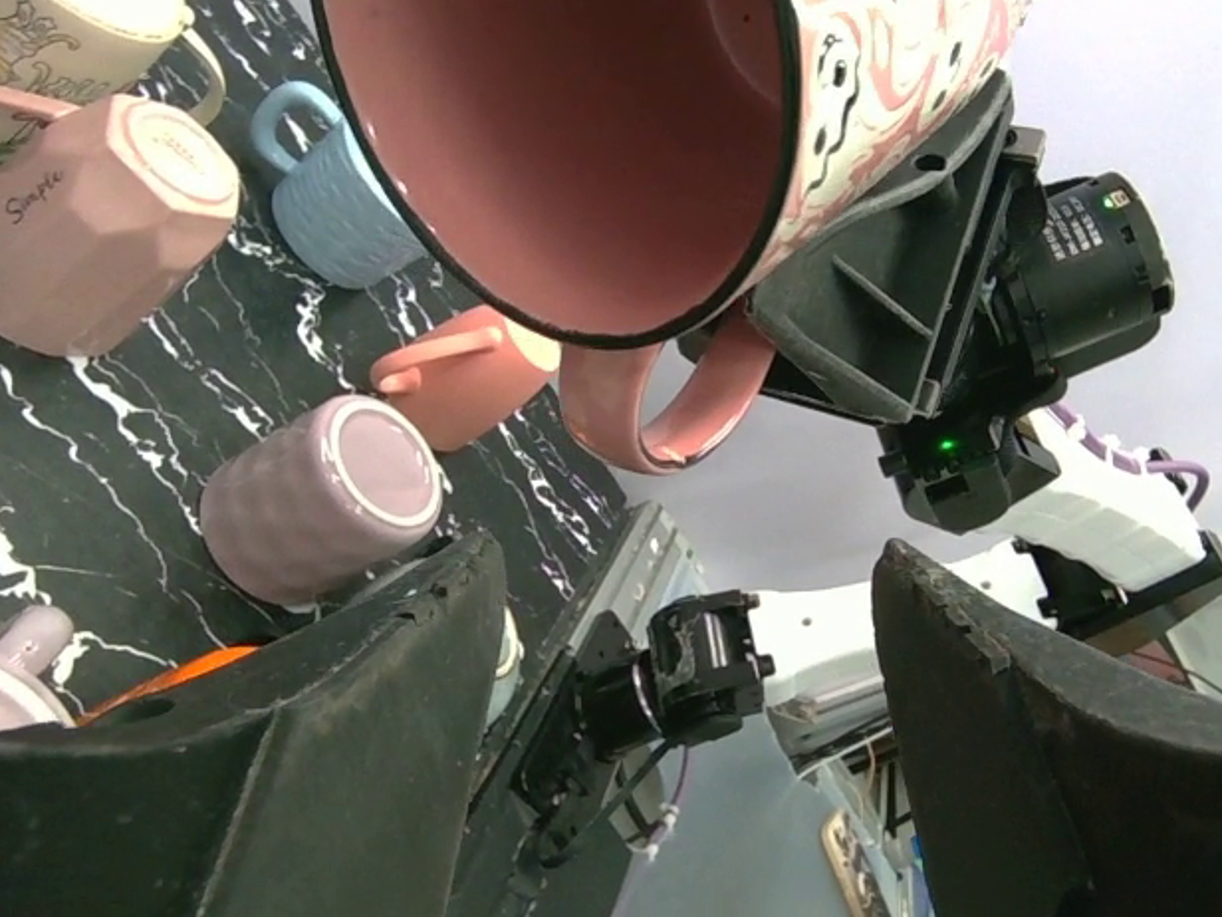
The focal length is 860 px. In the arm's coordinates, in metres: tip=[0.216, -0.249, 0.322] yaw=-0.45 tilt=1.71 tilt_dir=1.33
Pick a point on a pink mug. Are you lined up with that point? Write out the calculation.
Pink mug: at (80, 233)
Where the gripper would land if lowered vertically: left of the picture
Error right in the picture ≈ -0.114 m (measured in the arm's xy plane; from this camera angle, the point appears right of the landing spot)
Error up in the picture ≈ 0.226 m
Picture right, in the arm's axes = (cos(yaw), sin(yaw)) = (cos(-0.45), sin(-0.45)) = (0.900, -0.435)
Picture up, in the arm's axes = (-sin(yaw), cos(yaw)) = (0.435, 0.900)
Move = error right × picture right + error up × picture up = -0.114 × (0.900, -0.435) + 0.226 × (0.435, 0.900) = (-0.004, 0.253) m
New position = tip + move = (0.216, -0.249) + (-0.004, 0.253) = (0.212, 0.004) m
Length of the move = √((-0.004)² + 0.253²) = 0.253 m
Lined up (within 0.02 m)? 0.253 ≥ 0.02, so no
